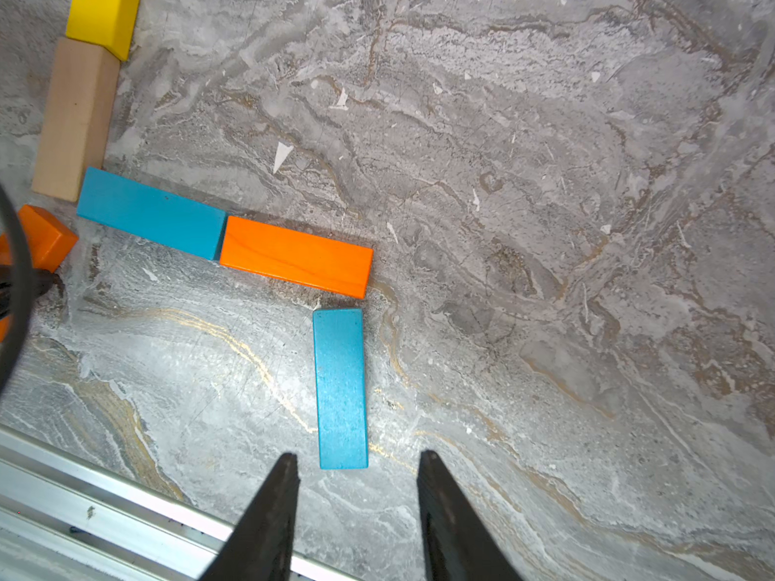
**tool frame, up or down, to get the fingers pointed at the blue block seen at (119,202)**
up

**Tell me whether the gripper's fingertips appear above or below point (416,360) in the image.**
below

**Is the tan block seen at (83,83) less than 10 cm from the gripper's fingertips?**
no

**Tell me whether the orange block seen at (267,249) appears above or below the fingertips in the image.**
above

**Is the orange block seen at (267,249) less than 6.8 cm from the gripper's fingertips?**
no

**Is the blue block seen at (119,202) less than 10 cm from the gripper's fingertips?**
no

